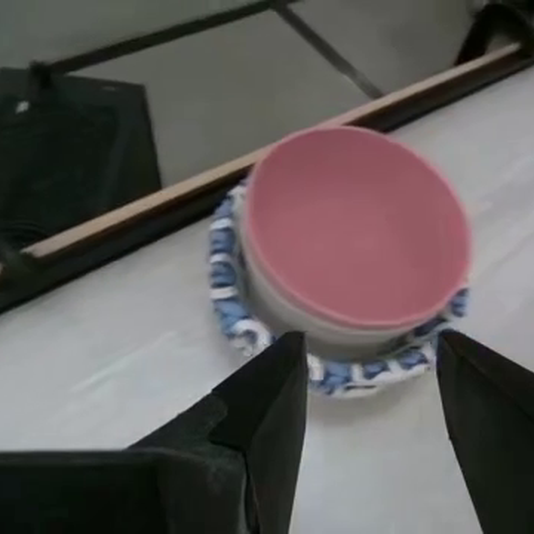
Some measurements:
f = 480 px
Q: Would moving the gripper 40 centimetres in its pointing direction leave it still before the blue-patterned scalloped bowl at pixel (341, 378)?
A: no
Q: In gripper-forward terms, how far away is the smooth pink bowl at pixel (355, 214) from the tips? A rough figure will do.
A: ~24 centimetres
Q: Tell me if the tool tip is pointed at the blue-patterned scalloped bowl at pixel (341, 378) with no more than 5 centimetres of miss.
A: no
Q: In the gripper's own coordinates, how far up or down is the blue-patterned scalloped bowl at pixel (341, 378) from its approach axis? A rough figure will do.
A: 11 centimetres down
